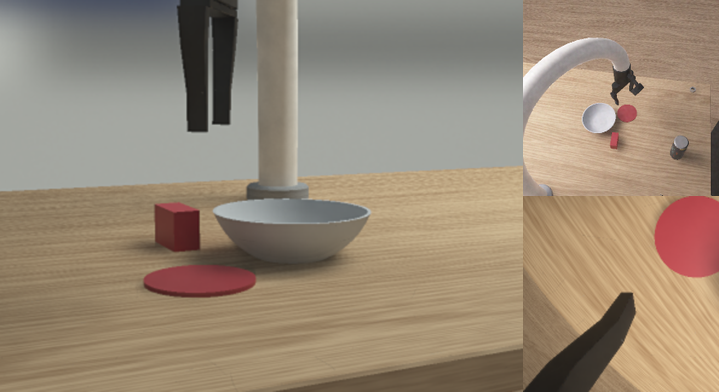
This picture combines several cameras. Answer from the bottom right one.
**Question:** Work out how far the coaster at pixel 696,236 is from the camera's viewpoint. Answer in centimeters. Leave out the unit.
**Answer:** 22.0

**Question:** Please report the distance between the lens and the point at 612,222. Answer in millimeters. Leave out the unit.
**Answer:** 245

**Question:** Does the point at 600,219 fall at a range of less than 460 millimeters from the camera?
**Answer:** Yes

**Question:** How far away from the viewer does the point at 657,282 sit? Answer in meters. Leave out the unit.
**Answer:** 0.262

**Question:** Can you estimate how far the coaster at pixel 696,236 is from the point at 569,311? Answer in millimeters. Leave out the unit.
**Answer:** 204

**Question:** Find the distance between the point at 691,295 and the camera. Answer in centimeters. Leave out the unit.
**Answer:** 25.7

